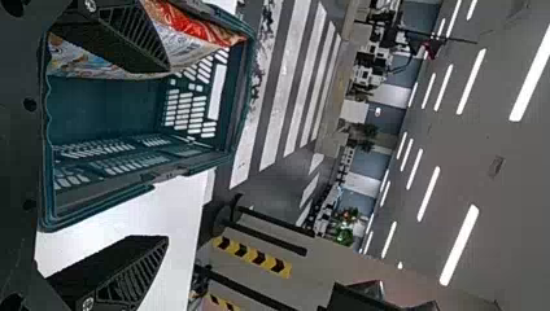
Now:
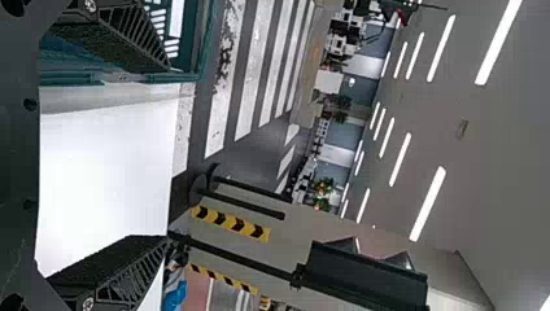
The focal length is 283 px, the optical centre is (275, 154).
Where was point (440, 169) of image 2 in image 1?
[472, 207]
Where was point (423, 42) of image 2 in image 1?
[452, 74]
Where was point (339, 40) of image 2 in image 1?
[365, 71]
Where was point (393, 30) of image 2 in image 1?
[421, 61]
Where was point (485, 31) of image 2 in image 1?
[519, 67]
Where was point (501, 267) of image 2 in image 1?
out of view
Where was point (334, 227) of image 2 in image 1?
[356, 265]
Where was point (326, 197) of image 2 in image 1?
[349, 228]
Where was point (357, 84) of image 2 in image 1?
[383, 113]
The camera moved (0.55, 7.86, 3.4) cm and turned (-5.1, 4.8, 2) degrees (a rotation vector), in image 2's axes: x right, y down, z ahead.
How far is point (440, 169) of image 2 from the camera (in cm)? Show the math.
Same point in image 1: (472, 207)
Lens distortion: small
Corrected for the turn = (472, 207) rotated by (5.1, -4.8, -2) degrees = (438, 173)
Parallax in y = 173 − 169 = 4 px, too small to triangulate
Depth ≈ 392.8 cm
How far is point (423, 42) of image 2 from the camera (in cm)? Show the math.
Same point in image 1: (452, 74)
Lens distortion: small
Corrected for the turn = (452, 74) rotated by (5.1, -4.8, -2) degrees = (422, 45)
Parallax in y = 45 − 42 = 3 px, too small to triangulate
Depth ≈ 725.5 cm
